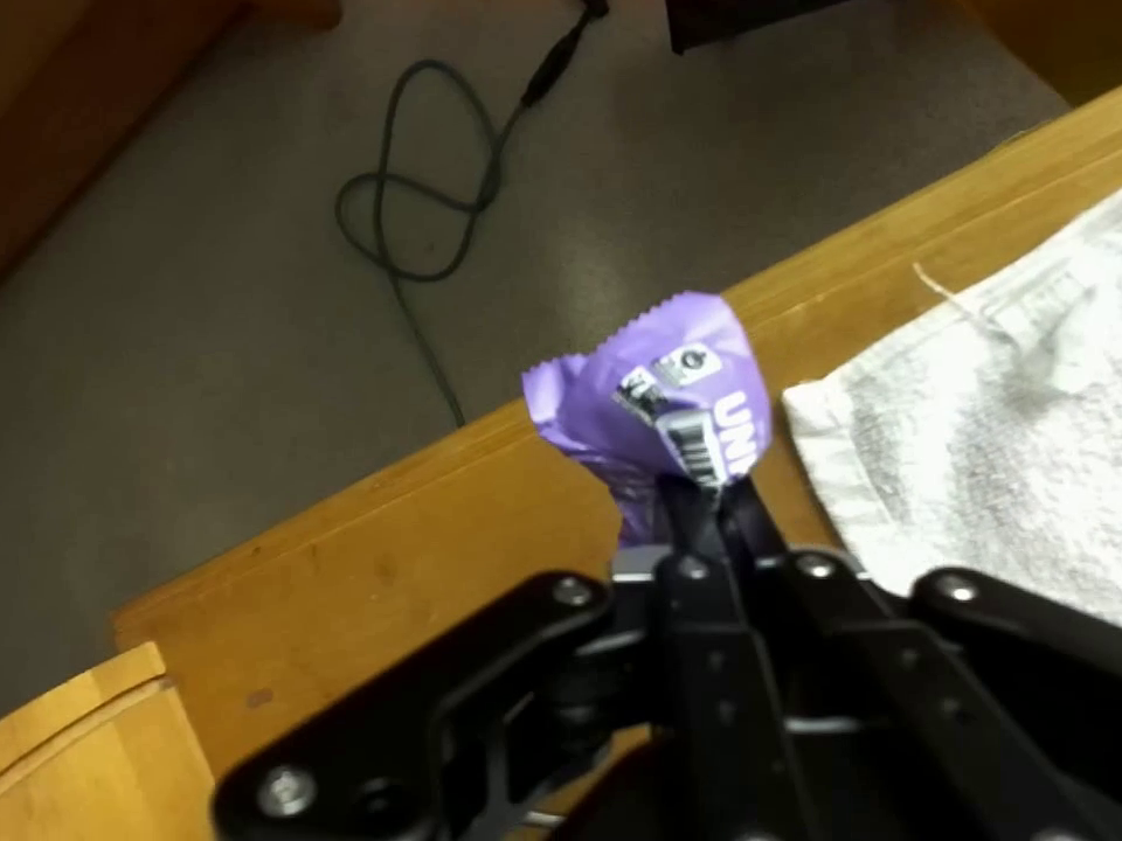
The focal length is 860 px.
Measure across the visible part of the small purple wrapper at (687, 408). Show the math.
Physical size ~ 3.8 cm
Edge pixels: (581, 462), (758, 373)
Size in the image = sqrt((758 - 581)**2 + (462 - 373)**2) = 198 px
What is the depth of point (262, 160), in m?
1.419
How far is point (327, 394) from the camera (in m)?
1.441
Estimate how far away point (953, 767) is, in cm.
7.9
